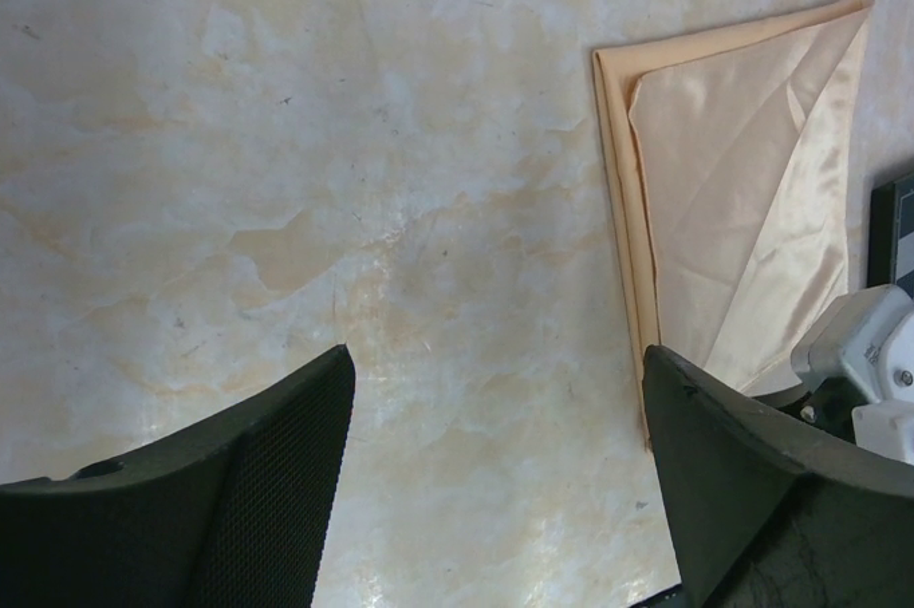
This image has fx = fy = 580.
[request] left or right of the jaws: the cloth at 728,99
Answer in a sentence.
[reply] The answer is right.
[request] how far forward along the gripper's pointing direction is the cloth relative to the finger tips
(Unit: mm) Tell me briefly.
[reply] Approx. 230mm.
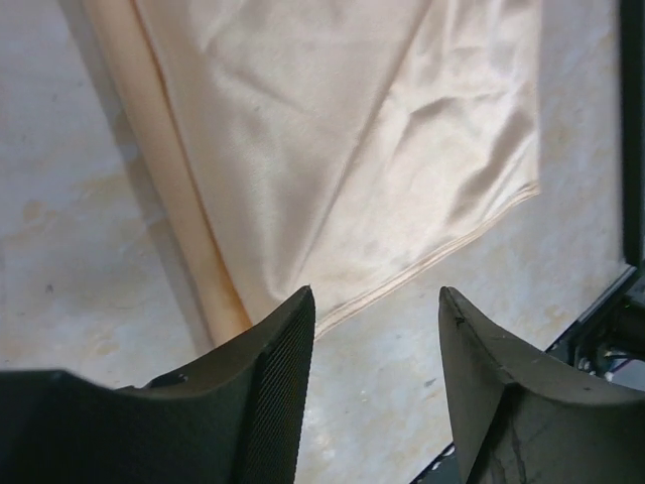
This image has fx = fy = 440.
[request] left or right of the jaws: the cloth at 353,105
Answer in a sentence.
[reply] The answer is left.
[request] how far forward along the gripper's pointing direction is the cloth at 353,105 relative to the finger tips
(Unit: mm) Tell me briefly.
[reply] Approx. 92mm.
